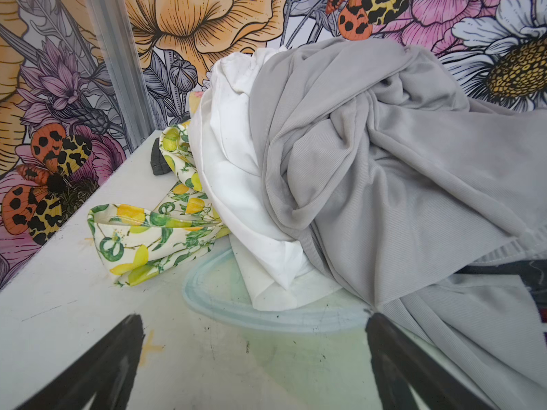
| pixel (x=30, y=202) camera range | 26 cm |
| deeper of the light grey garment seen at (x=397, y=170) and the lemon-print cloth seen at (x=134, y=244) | the light grey garment |
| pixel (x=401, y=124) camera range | 23 cm |
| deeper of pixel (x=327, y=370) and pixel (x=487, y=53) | pixel (x=487, y=53) |
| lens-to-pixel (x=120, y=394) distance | 8 cm |
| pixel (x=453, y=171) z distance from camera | 20 cm |
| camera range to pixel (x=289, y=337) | 19 cm |
